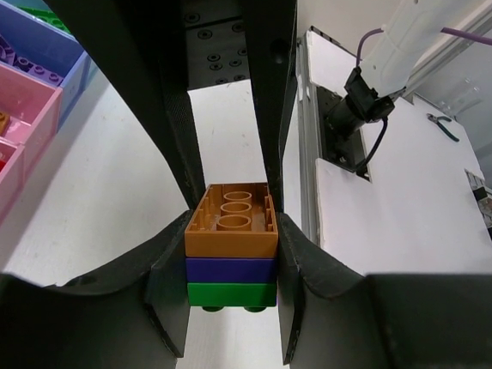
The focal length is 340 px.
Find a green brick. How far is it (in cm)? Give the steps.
Position in the image: (203, 294)
Opposite edges: (188, 295), (276, 295)
Apparent size = 276 - 188 = 88 px
Physical size ≈ 3.1 cm
Depth = focal length * physical size / apparent size = 340 * 3.1 / 88 = 12.0 cm
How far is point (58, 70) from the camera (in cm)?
39.1
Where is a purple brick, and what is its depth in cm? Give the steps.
Position in the image: (203, 269)
Opposite edges: (186, 269), (275, 270)
Apparent size = sqrt((275 - 186)^2 + (270 - 269)^2) = 89 px
Physical size ≈ 3.1 cm
Depth = focal length * physical size / apparent size = 340 * 3.1 / 89 = 11.8 cm
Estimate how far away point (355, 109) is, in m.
0.588
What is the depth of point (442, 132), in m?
0.931
